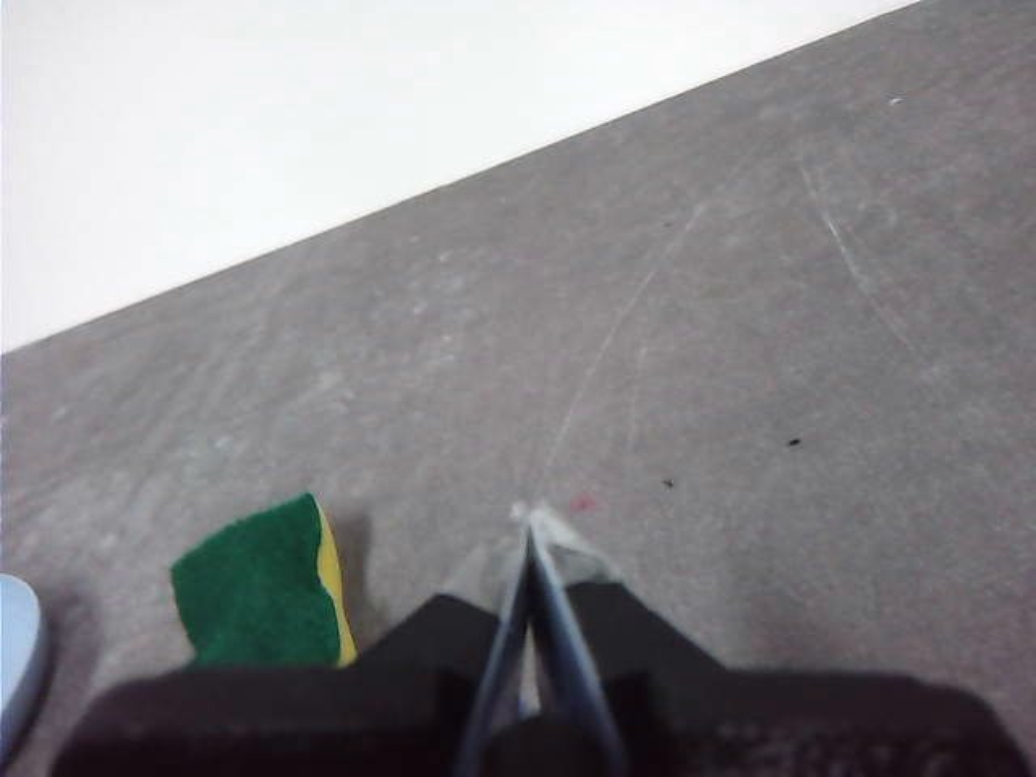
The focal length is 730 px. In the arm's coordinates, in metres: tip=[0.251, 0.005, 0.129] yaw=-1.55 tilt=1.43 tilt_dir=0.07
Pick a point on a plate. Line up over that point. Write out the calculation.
Plate: pixel (15, 654)
Going straight down, the gripper lands: below the image
Error right in the image: about -0.288 m
Error up in the image: about 0.128 m
Image right, in the arm's axes = (cos(yaw), sin(yaw)) = (cos(-1.55), sin(-1.55)) = (0.021, -1.000)
Image up, in the arm's axes = (-sin(yaw), cos(yaw)) = (1.000, 0.021)
Move = error right * image right + error up * image up = -0.288 * (0.021, -1.000) + 0.128 * (1.000, 0.021) = (0.122, 0.291) m
New position = tip + move = (0.251, 0.005) + (0.122, 0.291) = (0.373, 0.296) m
Distance to move = sqrt(0.122^2 + 0.291^2) = 0.316 m
Lined up already (within 0.02 m)? 0.316 >= 0.02, so no
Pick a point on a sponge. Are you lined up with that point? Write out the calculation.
Sponge: pixel (261, 586)
Going straight down, the gripper lands: below the image
Error right in the image: about -0.139 m
Error up in the image: about 0.107 m
Image right, in the arm's axes = (cos(yaw), sin(yaw)) = (cos(-1.55), sin(-1.55)) = (0.021, -1.000)
Image up, in the arm's axes = (-sin(yaw), cos(yaw)) = (1.000, 0.021)
Move = error right * image right + error up * image up = -0.139 * (0.021, -1.000) + 0.107 * (1.000, 0.021) = (0.104, 0.141) m
New position = tip + move = (0.251, 0.005) + (0.104, 0.141) = (0.355, 0.146) m
Distance to move = sqrt(0.104^2 + 0.141^2) = 0.175 m
Lined up (within 0.02 m)? 0.175 >= 0.02, so no
